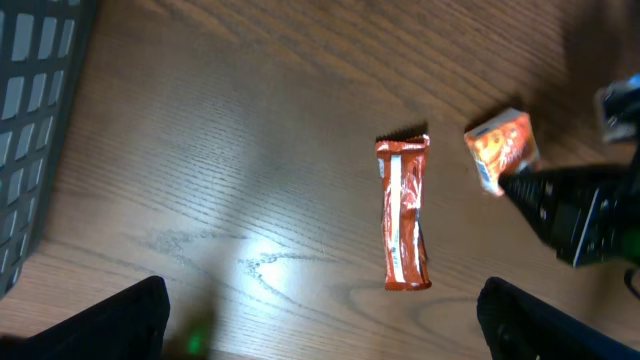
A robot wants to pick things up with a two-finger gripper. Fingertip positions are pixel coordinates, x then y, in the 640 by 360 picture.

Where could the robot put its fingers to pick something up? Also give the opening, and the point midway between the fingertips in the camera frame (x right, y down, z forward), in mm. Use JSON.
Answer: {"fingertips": [[372, 220], [424, 212]], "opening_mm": 58, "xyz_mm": [82, 38, 351]}

